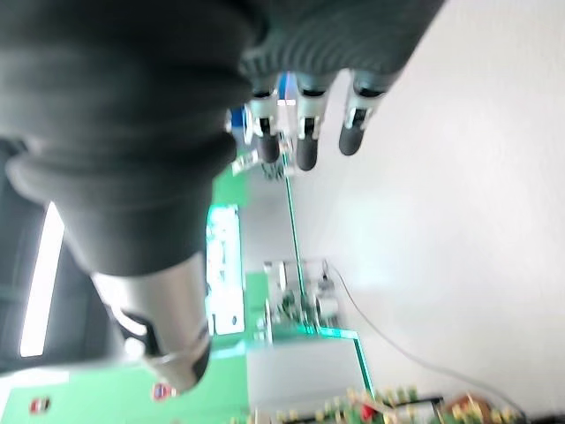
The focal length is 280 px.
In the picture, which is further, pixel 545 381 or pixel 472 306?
pixel 472 306

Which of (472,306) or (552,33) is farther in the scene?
(472,306)

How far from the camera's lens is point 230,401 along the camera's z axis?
155.3 centimetres

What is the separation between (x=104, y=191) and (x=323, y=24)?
0.214 feet

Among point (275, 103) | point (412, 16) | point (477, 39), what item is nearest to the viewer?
point (412, 16)

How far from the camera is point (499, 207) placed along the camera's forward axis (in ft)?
3.215

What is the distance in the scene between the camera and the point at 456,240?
46.75 inches

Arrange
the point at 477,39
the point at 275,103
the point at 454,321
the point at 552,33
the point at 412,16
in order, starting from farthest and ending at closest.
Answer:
1. the point at 454,321
2. the point at 477,39
3. the point at 552,33
4. the point at 275,103
5. the point at 412,16

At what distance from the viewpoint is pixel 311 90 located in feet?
0.420

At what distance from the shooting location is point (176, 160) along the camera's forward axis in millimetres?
63

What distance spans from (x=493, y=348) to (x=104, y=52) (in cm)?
138.2

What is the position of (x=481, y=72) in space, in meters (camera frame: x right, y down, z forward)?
(0.780, -0.561, 1.025)

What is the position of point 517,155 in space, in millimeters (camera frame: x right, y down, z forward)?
(804, -225, 903)

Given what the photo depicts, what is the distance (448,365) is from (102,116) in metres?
1.618

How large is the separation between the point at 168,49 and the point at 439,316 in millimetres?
1573

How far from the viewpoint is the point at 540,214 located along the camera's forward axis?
2.755 ft

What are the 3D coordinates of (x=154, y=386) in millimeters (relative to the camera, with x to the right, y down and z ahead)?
(-688, 967, 1680)

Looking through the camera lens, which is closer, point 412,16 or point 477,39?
point 412,16

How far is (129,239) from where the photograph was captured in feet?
0.227

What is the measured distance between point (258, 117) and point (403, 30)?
8.8 cm

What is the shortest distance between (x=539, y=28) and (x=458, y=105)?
358mm

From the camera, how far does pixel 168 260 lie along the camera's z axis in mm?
76

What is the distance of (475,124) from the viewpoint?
106.4 cm
